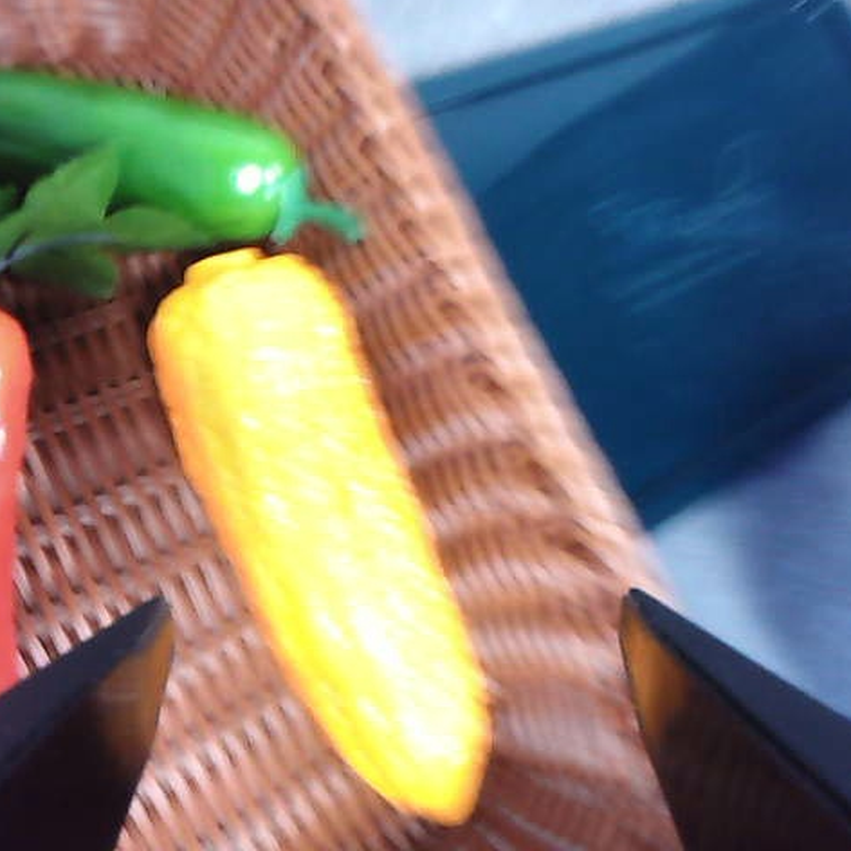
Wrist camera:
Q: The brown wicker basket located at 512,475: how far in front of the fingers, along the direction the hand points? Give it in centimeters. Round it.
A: The brown wicker basket located at 512,475: 8 cm.
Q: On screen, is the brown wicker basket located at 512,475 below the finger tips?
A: Nope.
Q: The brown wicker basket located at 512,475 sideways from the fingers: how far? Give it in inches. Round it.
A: 1 in right, more or less.
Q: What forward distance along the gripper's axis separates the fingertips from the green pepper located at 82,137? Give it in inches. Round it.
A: Close to 4 in.
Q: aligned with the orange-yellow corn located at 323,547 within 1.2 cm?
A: nope
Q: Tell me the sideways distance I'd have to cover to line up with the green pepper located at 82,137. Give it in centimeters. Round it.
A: About 7 cm left, I think.
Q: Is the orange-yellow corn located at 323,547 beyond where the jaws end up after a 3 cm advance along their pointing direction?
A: yep
